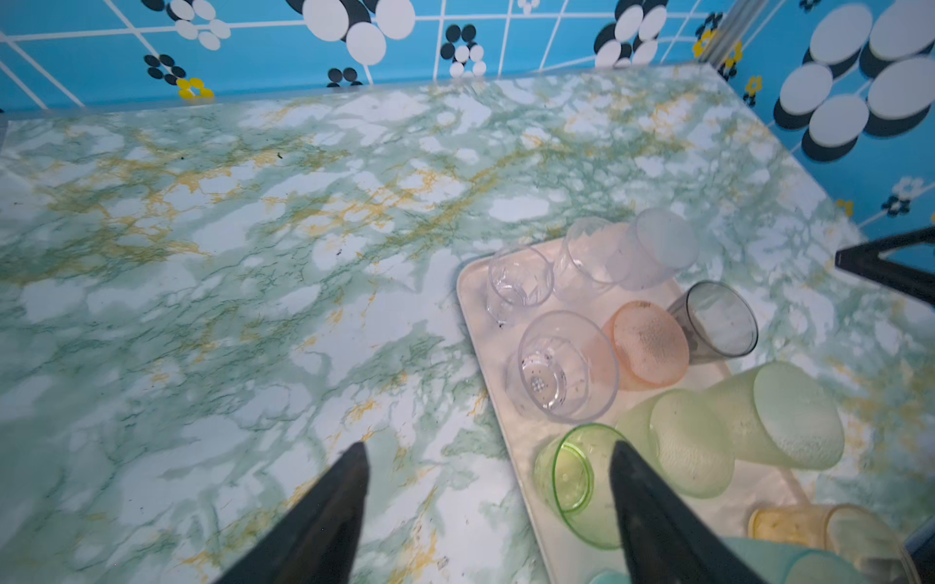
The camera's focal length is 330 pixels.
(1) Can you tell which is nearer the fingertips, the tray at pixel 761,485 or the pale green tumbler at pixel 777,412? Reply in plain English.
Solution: The pale green tumbler is nearer.
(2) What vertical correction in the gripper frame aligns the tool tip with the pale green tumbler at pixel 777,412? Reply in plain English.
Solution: It's 4.8 inches down.
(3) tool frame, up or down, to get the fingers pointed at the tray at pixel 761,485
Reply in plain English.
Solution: Shift down.
